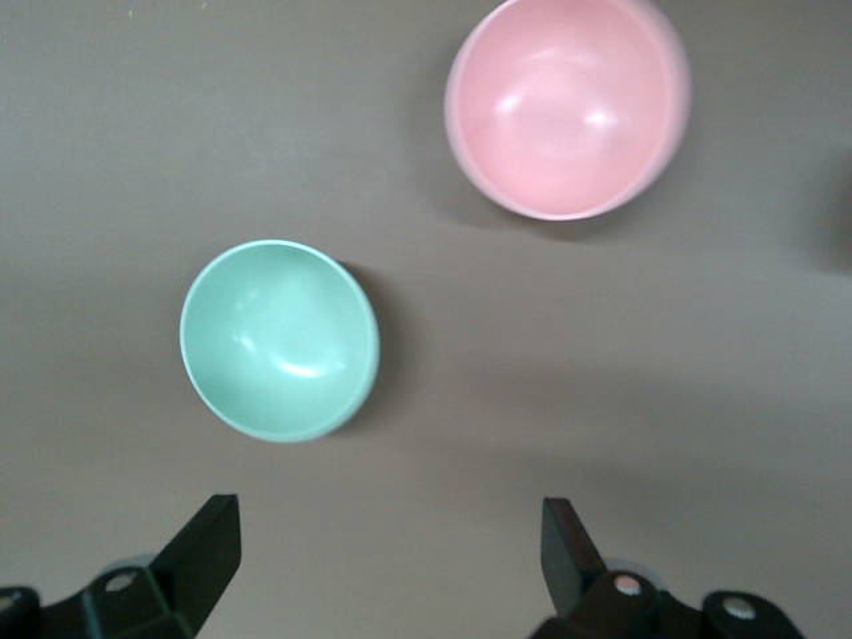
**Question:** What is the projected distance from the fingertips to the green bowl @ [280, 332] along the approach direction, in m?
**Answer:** 0.236 metres.

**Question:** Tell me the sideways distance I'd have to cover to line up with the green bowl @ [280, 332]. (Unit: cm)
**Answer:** Left 10.1 centimetres.

